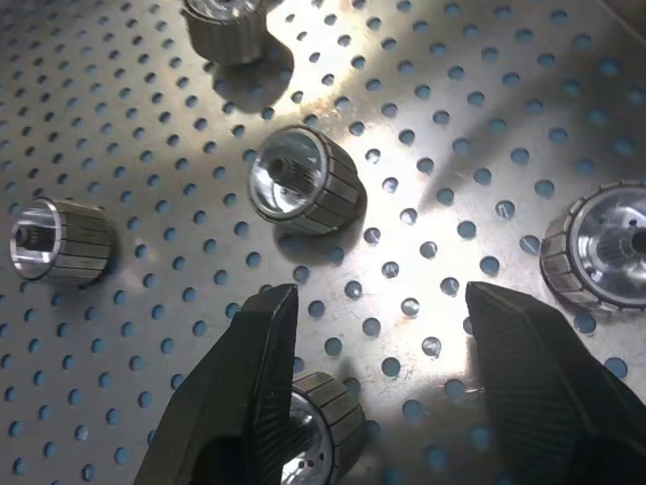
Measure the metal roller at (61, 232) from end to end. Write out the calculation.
True size: about 3.4 cm
Edge pixels: (57, 282), (64, 200)
Size in the image = sqrt((64 - 57)^2 + (282 - 200)^2) = 82 px
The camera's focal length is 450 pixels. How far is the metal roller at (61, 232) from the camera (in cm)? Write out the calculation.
Distance = focal length * true size / size in the image = 450 * 3.4 / 82 = 18.7 cm
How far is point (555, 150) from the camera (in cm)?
15.0
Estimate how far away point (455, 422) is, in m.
0.134
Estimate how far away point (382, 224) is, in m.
0.164
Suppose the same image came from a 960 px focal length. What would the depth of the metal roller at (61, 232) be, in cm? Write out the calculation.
Distance = focal length * true size / size in the image = 960 * 3.4 / 82 = 39.8 cm
